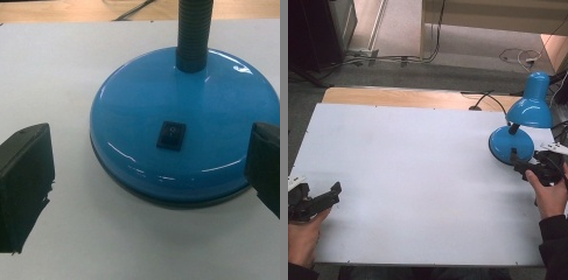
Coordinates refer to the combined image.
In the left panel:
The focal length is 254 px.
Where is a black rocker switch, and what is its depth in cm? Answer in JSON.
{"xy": [170, 135], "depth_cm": 16.4}
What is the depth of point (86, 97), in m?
0.230
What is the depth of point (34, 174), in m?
0.084
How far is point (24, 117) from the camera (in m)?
0.225
